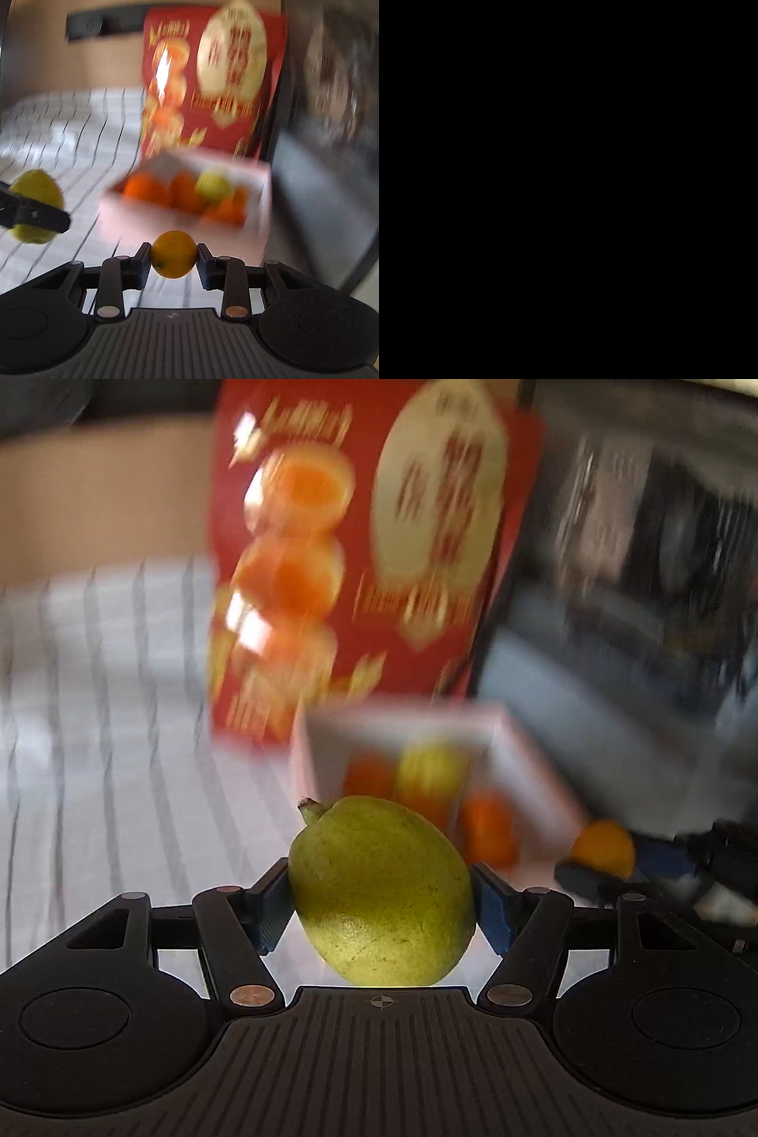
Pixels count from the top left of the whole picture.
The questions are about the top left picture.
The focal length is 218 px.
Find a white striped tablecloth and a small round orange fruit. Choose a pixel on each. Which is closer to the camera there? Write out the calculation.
White striped tablecloth: at (59, 140), depth ≈ 46.3 cm
Small round orange fruit: at (174, 254), depth ≈ 11.4 cm
Compare the depths: 11.4 < 46.3
Answer: small round orange fruit
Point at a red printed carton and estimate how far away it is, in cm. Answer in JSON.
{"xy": [194, 110], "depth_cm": 35.8}
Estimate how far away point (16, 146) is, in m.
0.475
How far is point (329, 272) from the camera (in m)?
0.161
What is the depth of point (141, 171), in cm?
32.5
